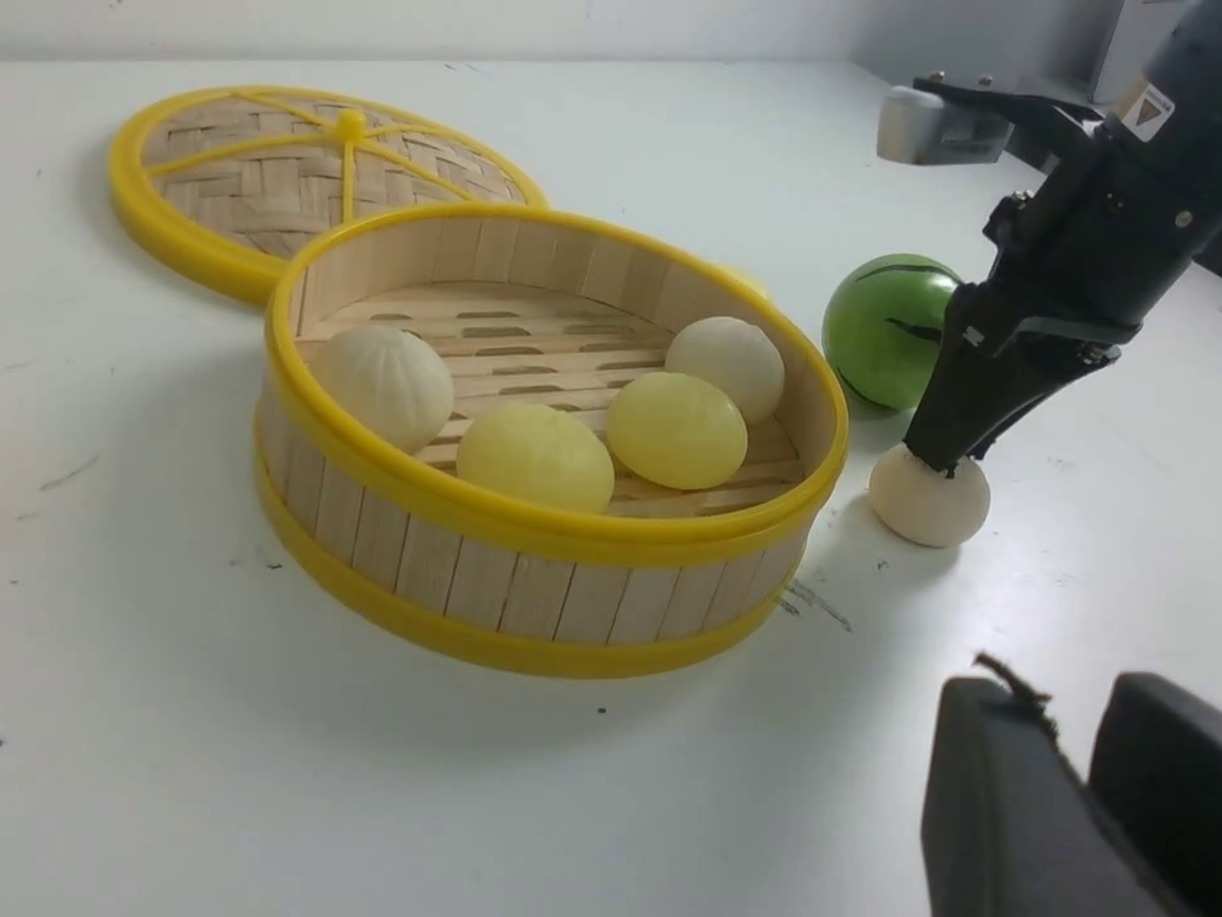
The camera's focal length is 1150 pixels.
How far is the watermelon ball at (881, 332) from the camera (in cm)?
55.2
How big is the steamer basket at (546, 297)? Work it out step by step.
Physical size ≈ 19.4 cm
Edge pixels: (267, 352), (807, 532)
Size in the image = √((807 - 267)² + (532 - 352)²) = 569 px
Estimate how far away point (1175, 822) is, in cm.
9.7
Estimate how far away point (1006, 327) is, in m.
0.41
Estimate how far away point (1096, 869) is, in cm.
8.5
